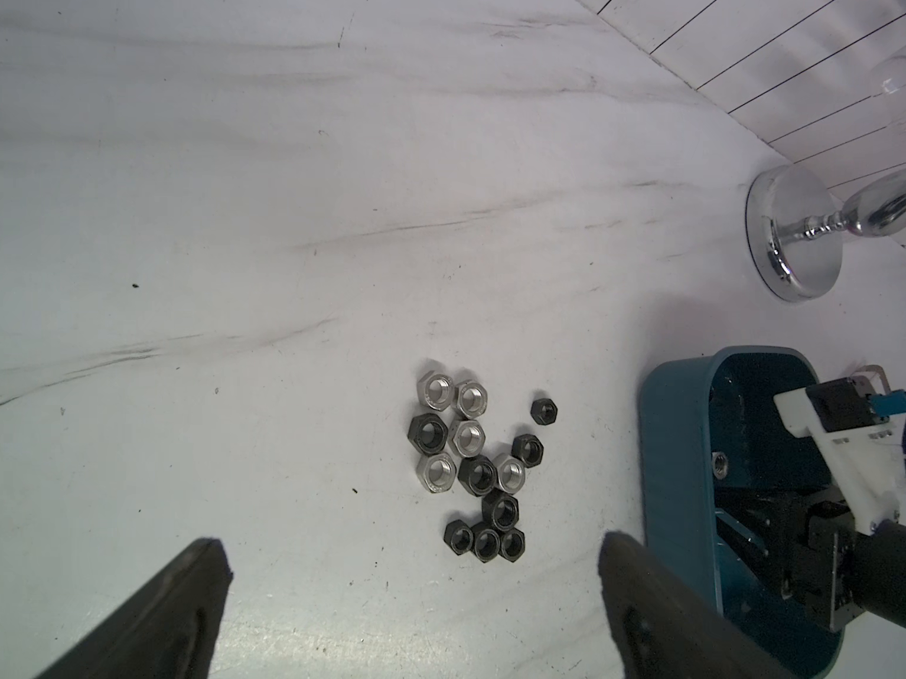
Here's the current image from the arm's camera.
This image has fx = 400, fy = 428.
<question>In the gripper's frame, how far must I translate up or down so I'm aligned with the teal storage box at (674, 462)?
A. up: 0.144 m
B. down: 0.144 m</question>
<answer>B</answer>
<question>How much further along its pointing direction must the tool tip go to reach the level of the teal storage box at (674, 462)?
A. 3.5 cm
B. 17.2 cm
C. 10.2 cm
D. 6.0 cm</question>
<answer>B</answer>
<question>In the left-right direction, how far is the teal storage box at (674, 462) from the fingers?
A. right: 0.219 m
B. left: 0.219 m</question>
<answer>A</answer>
